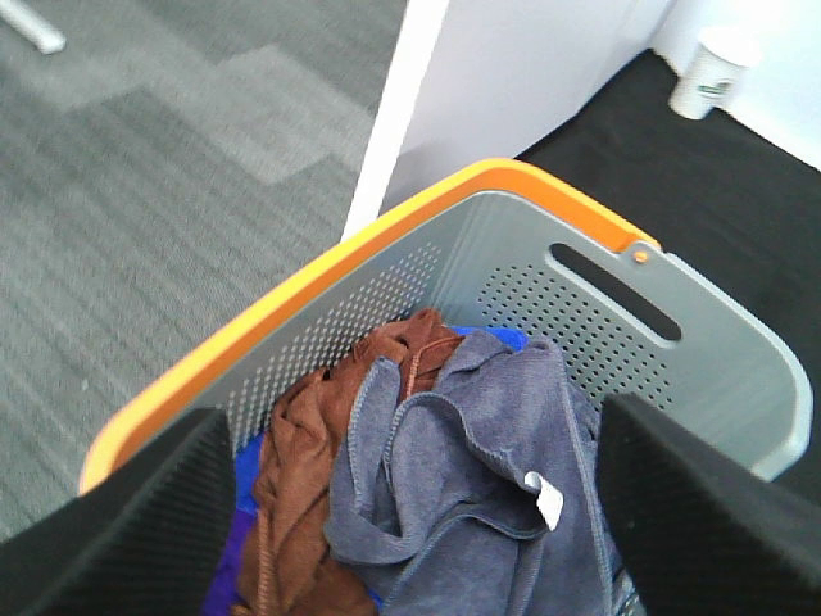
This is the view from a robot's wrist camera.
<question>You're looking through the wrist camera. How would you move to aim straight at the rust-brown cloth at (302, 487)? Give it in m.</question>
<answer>left: 0.061 m and down: 0.182 m</answer>
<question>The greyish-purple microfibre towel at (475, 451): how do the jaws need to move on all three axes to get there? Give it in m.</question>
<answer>right: 0.043 m, down: 0.157 m and forward: 0.215 m</answer>
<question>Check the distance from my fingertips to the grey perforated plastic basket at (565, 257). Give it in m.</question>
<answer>approximately 0.411 m</answer>
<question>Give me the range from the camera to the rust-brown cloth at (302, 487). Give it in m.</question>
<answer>approximately 0.386 m</answer>
